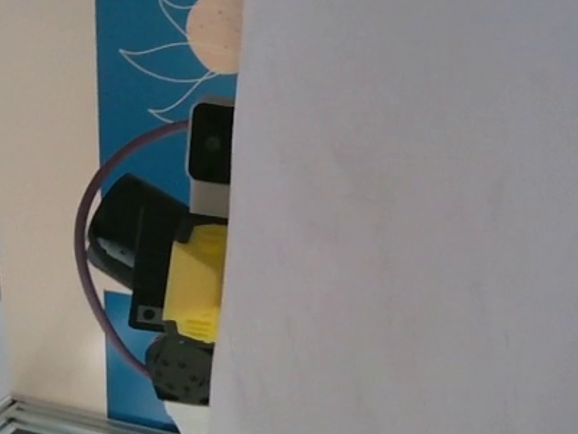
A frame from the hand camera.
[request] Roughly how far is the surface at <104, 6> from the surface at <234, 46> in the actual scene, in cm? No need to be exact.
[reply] 18 cm
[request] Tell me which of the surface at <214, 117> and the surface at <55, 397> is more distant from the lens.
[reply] The surface at <55, 397>
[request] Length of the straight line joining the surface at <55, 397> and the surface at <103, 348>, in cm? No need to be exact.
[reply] 15 cm
